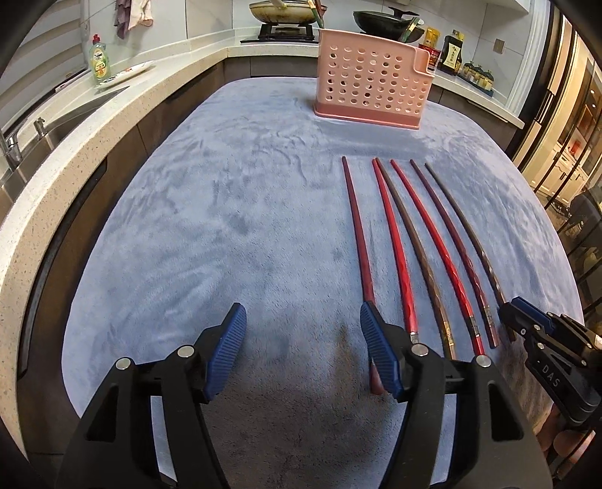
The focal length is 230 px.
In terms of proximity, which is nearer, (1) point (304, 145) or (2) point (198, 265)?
(2) point (198, 265)

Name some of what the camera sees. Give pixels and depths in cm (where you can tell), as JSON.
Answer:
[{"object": "green soap bottle", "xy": [99, 61]}, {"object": "blue-grey cloth", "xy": [233, 211], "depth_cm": 19.9}, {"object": "pink perforated utensil holder", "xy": [370, 93], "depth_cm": 28.1}, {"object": "sink", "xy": [46, 124]}]

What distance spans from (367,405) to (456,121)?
587 millimetres

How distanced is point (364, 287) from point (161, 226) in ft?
0.60

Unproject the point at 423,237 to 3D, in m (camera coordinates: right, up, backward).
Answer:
(0.113, 0.006, -0.194)

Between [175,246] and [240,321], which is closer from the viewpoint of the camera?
[240,321]

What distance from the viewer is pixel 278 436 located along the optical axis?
0.10m

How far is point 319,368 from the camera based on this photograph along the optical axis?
131 mm

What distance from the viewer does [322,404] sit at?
117mm

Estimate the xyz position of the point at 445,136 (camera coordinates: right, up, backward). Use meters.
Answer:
(0.261, 0.196, -0.329)

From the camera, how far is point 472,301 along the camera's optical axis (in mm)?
158

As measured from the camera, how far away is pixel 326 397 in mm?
120

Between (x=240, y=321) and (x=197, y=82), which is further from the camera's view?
(x=197, y=82)

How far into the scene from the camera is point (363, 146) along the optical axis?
27.4cm

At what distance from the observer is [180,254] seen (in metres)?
0.17

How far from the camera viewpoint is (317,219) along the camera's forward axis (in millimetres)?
199

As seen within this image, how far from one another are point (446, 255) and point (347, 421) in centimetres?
15.8

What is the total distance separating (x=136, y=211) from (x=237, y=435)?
22.3cm
